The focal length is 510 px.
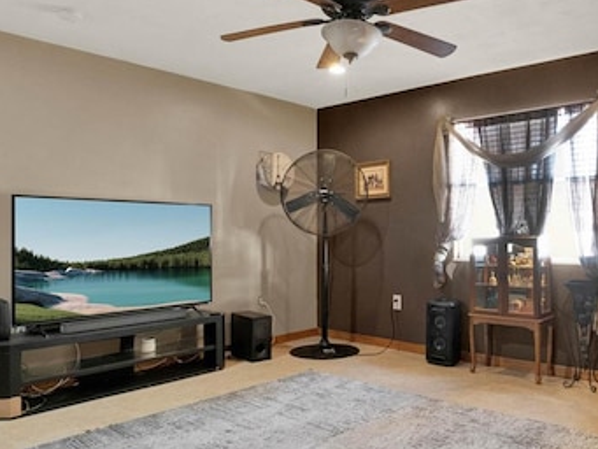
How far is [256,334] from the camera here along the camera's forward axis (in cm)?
454

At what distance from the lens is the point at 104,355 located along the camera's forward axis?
4117 mm

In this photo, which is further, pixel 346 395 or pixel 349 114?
pixel 349 114

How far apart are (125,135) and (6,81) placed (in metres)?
0.81

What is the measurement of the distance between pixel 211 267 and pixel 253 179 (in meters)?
0.97

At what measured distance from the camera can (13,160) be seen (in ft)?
12.7

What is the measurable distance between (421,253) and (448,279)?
1.24 ft

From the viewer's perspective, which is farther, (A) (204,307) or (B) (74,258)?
(A) (204,307)

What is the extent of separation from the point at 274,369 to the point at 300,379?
0.45m

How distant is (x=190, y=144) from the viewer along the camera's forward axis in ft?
15.4

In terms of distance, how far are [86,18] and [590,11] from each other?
312 cm

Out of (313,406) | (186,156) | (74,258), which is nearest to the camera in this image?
(313,406)

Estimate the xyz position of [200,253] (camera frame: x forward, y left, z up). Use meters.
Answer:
(4.57, 0.79, -0.25)

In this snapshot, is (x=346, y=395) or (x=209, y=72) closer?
(x=346, y=395)

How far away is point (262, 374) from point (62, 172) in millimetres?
2089

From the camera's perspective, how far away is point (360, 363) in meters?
4.34

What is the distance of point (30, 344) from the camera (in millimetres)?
3475

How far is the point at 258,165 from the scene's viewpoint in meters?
5.13

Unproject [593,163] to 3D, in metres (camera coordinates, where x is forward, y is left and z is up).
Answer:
(3.54, -2.22, 0.46)

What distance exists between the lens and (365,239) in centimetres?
523

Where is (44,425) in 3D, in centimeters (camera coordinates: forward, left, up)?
(324, 143, -117)

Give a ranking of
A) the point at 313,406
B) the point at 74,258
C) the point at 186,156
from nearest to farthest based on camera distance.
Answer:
the point at 313,406
the point at 74,258
the point at 186,156

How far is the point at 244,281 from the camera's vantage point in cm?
499
